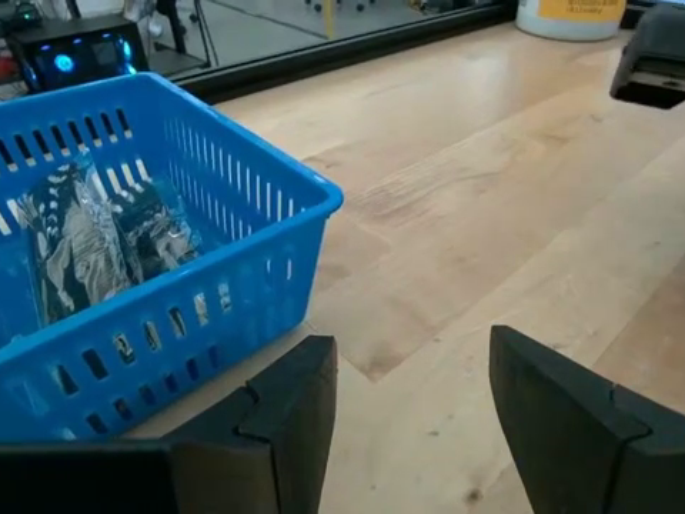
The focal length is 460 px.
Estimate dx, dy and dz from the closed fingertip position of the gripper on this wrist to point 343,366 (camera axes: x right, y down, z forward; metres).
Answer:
(-0.016, 0.017, 0.049)

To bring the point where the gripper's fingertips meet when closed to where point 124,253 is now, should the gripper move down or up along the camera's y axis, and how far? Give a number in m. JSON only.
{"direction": "up", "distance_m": 0.022}

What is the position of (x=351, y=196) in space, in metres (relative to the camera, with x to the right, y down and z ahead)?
(0.005, -0.032, 0.245)

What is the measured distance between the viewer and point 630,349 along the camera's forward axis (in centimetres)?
16.0

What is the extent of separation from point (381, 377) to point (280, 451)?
0.093 m

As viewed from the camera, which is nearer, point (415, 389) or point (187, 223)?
point (415, 389)

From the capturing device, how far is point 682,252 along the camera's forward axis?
0.664ft

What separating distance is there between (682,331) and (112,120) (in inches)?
10.29

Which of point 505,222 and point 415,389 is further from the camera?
point 505,222

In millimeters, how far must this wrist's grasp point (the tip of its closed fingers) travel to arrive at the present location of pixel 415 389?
46

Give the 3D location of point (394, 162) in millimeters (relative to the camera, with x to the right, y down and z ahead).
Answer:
(31, -56, 274)

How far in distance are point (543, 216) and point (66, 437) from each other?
21.4cm

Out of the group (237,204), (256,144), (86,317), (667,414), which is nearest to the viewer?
(667,414)

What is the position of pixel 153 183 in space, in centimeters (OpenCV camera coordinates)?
(-9.2, -3.6, 23.1)

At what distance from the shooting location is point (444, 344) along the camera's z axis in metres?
0.162

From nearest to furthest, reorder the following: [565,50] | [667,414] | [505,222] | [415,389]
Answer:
[667,414] < [415,389] < [505,222] < [565,50]

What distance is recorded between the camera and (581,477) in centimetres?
6.6

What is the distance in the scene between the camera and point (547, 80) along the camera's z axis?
37.7 cm

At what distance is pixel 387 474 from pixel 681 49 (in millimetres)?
181

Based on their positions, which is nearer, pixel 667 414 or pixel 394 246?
pixel 667 414

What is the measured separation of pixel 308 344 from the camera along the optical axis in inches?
3.74

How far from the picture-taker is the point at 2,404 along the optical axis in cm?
10.8

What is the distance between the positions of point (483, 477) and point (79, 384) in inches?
4.36

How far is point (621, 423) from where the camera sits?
60 millimetres

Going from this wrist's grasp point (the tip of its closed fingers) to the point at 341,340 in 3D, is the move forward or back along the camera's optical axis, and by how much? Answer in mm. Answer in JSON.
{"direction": "forward", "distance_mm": 58}

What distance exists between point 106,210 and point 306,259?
0.103m

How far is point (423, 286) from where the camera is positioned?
18.7 cm
